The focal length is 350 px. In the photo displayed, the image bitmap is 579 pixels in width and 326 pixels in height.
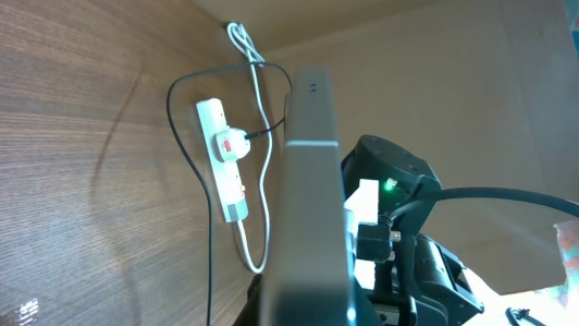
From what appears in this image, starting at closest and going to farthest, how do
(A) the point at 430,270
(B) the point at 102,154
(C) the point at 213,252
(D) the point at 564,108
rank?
(A) the point at 430,270 < (B) the point at 102,154 < (C) the point at 213,252 < (D) the point at 564,108

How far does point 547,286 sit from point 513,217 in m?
0.197

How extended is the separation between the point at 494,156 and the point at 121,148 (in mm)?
840

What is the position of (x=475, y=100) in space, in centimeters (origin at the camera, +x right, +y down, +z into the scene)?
(46.8, -15.6, 85.9)

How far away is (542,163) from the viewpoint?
83.1cm

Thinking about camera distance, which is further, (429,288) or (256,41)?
(256,41)

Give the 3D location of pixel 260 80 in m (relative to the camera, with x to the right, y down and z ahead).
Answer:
(-0.075, -0.218, 0.930)

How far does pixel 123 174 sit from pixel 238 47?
0.518 metres

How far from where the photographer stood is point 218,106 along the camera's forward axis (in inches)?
23.01

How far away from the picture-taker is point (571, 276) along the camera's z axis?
2.095 m

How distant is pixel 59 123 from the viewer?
1.049 ft

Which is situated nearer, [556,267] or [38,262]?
[38,262]

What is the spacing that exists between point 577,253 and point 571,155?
1.763 metres

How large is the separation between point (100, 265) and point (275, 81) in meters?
0.725

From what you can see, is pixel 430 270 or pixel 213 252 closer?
pixel 430 270

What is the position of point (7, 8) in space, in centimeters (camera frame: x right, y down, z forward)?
(-23.0, -12.6, 29.5)

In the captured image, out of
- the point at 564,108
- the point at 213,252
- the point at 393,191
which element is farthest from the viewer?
the point at 564,108

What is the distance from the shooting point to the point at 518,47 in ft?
2.696

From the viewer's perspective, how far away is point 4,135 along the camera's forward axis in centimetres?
27.3

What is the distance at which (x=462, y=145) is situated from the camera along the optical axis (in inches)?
34.39

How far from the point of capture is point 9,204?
0.265 meters

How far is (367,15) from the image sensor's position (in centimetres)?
87.1

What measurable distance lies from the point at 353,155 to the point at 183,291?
29.8cm
